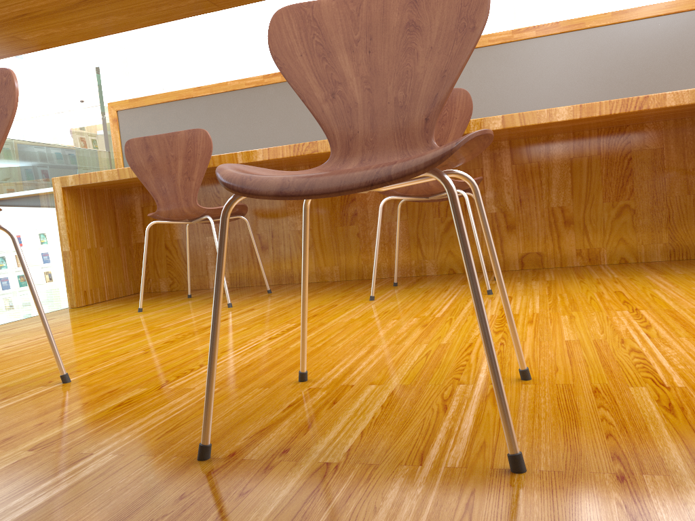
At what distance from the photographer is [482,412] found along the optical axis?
2.90 feet

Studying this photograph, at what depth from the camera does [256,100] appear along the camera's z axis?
295 cm

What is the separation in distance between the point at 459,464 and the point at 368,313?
45.3 inches

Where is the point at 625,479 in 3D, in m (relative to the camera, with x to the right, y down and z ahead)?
(0.29, 0.23, 0.64)

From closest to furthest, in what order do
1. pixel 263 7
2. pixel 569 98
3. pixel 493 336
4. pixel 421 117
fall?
pixel 421 117 → pixel 493 336 → pixel 569 98 → pixel 263 7

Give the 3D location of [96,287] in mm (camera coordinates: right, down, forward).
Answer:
(-1216, 133, 2909)

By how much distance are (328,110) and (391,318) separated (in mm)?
820

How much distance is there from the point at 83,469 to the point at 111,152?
8.96ft

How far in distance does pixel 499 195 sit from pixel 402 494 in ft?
6.91

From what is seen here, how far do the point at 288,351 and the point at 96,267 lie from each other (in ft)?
6.08

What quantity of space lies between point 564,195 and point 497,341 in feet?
4.62

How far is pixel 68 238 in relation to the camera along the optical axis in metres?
2.76

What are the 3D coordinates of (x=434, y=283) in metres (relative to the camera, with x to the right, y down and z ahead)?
(0.35, 0.09, 2.44)

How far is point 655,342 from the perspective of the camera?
1.18 metres

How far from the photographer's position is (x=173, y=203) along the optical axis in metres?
2.36

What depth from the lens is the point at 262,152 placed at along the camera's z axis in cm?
243

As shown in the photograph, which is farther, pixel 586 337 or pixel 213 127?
pixel 213 127

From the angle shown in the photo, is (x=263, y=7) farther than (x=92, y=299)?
Yes

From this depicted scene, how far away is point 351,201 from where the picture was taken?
280 cm

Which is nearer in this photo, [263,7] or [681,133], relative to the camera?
[681,133]

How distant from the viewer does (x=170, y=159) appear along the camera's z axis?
2.31m

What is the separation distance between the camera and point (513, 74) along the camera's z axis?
101 inches

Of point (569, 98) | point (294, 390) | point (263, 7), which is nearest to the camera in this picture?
point (294, 390)
